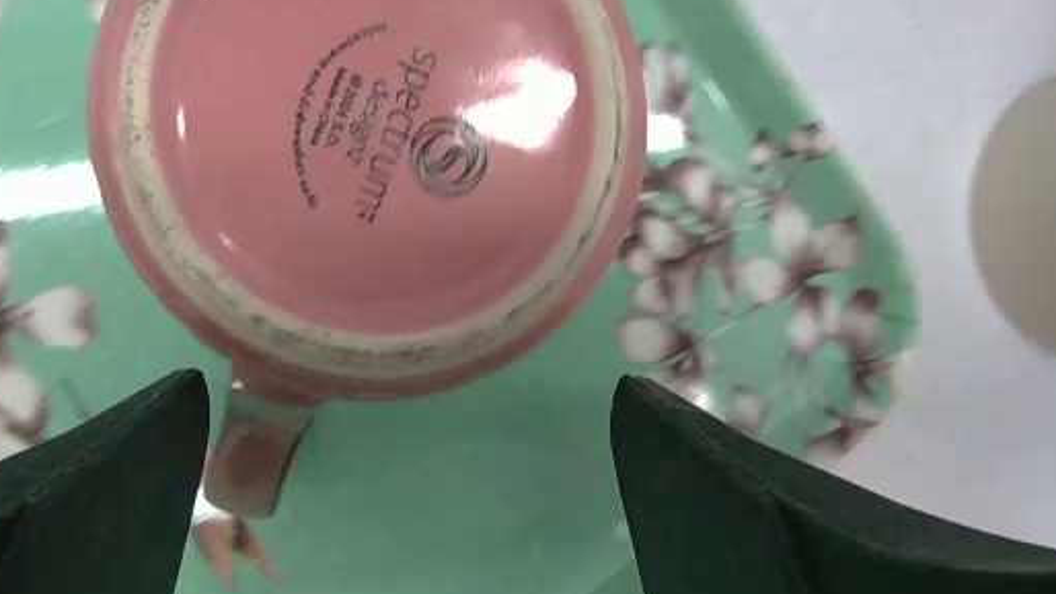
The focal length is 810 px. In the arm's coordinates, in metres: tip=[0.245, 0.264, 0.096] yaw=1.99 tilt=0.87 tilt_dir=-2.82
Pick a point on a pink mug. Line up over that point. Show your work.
Pink mug: pixel (368, 116)
Going straight down, the gripper lands at: (409, 395)
Offset right in the picture: about -0.010 m
Offset up in the picture: about 0.045 m
Picture right, in the arm's axes = (cos(yaw), sin(yaw)) = (cos(1.99), sin(1.99)) = (-0.407, 0.913)
Picture up, in the arm's axes = (-sin(yaw), cos(yaw)) = (-0.913, -0.407)
Move = offset right * picture right + offset up * picture up = -0.010 * (-0.407, 0.913) + 0.045 * (-0.913, -0.407) = (-0.037, -0.027) m
Goal = tip + move = (0.245, 0.264) + (-0.037, -0.027) = (0.208, 0.237) m
Length of the move = sqrt((-0.037)^2 + (-0.027)^2) = 0.046 m
Lined up before the move (within 0.02 m)? 0.046 >= 0.02, so no
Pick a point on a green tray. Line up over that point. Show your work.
Green tray: pixel (450, 547)
Going straight down, the gripper lands at: (409, 395)
Offset right in the picture: about 0.022 m
Offset up in the picture: about -0.057 m
Picture right, in the arm's axes = (cos(yaw), sin(yaw)) = (cos(1.99), sin(1.99)) = (-0.407, 0.913)
Picture up, in the arm's axes = (-sin(yaw), cos(yaw)) = (-0.913, -0.407)
Move = offset right * picture right + offset up * picture up = 0.022 * (-0.407, 0.913) + (-0.057) * (-0.913, -0.407) = (0.043, 0.043) m
Goal = tip + move = (0.245, 0.264) + (0.043, 0.043) = (0.288, 0.307) m
Length of the move = sqrt(0.043^2 + 0.043^2) = 0.061 m
Lined up before the move (within 0.02 m)? 0.061 >= 0.02, so no
